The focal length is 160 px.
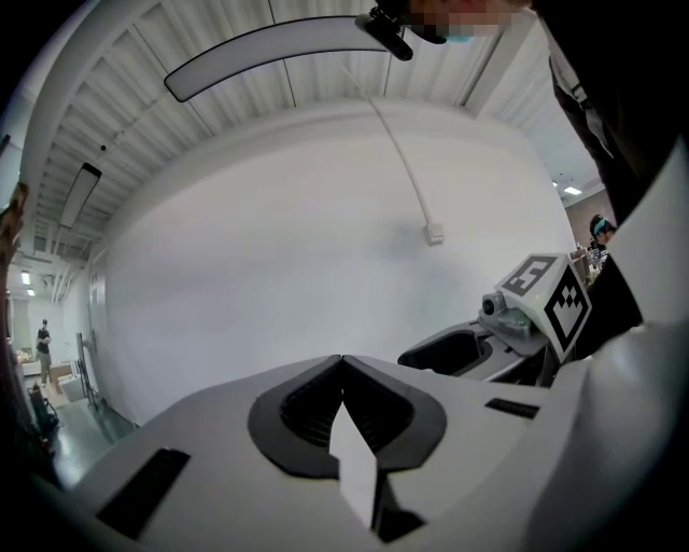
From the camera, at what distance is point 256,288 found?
2.342 ft

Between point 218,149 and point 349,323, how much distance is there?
1.480 metres

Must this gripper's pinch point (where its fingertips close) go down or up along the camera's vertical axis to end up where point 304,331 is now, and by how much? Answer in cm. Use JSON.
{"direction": "down", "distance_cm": 19.1}

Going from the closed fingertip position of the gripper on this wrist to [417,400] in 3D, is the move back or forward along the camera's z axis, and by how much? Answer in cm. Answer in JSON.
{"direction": "back", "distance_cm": 6.0}

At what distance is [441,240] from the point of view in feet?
2.410

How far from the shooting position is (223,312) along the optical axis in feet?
2.299

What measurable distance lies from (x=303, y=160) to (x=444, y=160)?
863mm

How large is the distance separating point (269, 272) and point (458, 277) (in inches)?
36.08

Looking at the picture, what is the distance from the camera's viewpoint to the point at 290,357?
0.676 m

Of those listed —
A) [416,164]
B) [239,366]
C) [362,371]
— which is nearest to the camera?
[362,371]

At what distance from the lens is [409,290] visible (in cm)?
70.8

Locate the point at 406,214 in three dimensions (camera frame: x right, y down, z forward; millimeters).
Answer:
(318, -311, 751)

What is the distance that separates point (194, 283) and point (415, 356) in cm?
106.0

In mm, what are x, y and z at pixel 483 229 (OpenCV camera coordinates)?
(813, -272, 744)

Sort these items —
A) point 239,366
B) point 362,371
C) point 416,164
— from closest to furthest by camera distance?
1. point 362,371
2. point 239,366
3. point 416,164

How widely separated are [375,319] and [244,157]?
1219mm

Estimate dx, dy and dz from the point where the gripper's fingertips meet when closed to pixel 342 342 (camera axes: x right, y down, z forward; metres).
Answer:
(-0.006, 0.236, 0.574)

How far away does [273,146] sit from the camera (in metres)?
0.814

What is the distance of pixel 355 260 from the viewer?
72.5cm

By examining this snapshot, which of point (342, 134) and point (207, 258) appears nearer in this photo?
point (207, 258)

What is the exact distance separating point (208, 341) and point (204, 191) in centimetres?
91.3

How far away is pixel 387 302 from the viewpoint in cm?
70.3

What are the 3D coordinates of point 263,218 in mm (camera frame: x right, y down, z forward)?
(-402, -295, 754)

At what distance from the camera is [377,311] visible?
698 mm

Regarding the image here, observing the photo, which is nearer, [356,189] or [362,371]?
[362,371]

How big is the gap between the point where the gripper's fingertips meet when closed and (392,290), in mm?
636
